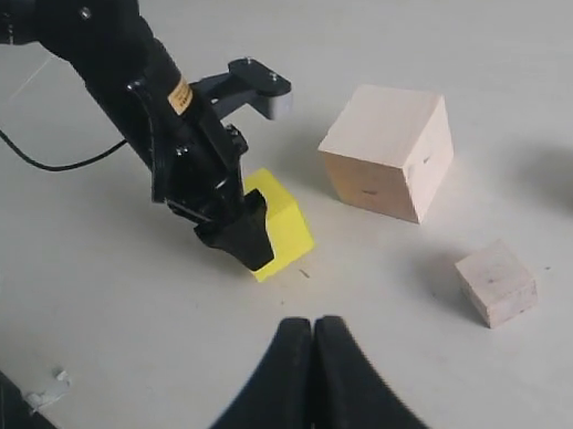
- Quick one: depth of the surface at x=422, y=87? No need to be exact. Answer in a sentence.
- The image puts the surface at x=422, y=87 at a depth of 57 cm.
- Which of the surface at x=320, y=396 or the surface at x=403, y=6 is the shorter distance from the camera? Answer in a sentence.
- In the depth comparison of the surface at x=320, y=396 and the surface at x=403, y=6, the closer one is the surface at x=320, y=396.
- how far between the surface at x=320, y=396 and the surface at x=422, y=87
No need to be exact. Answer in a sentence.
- distance from the surface at x=320, y=396 to the surface at x=422, y=87 is roughly 52 cm
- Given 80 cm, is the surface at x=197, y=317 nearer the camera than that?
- Yes.
